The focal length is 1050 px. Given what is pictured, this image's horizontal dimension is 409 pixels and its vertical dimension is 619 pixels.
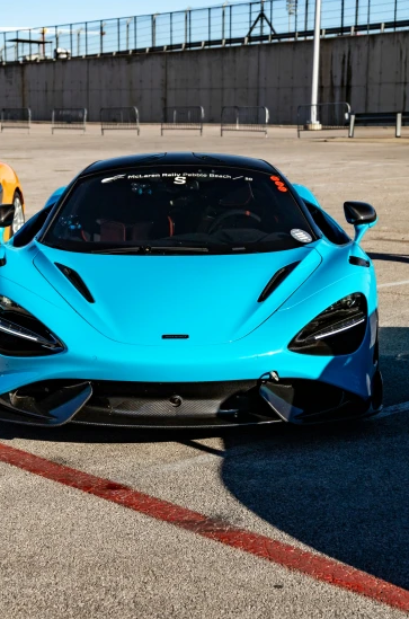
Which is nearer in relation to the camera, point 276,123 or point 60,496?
point 60,496

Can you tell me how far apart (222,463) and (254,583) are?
4.05 ft

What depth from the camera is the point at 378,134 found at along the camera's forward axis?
3803cm

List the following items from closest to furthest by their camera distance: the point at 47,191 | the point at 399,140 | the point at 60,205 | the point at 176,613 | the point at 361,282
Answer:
1. the point at 176,613
2. the point at 361,282
3. the point at 60,205
4. the point at 47,191
5. the point at 399,140

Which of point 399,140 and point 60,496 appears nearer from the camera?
point 60,496

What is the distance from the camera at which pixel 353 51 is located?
166 ft

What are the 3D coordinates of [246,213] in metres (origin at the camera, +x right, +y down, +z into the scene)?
(0.24, -0.56, 6.09)

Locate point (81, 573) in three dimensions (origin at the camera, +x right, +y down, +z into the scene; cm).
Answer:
(-41, 89, 350)

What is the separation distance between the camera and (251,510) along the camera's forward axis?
161 inches

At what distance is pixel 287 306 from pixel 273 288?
0.64ft

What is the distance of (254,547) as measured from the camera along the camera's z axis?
374 cm

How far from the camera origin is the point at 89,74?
6651 cm

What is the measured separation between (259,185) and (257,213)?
12.1 inches

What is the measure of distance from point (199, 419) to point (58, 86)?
67.0 m

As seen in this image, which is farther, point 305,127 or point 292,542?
point 305,127

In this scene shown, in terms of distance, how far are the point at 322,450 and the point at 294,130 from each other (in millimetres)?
41750

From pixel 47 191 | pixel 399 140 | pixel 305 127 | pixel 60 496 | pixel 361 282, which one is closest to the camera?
pixel 60 496

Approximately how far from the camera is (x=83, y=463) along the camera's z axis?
15.2ft

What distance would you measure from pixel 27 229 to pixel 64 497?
2412 mm

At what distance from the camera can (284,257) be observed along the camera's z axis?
5.42 metres

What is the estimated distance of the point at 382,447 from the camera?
488 cm

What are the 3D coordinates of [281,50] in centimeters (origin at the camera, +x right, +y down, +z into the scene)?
(398, -1347, 5460)

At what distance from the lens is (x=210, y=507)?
412 cm
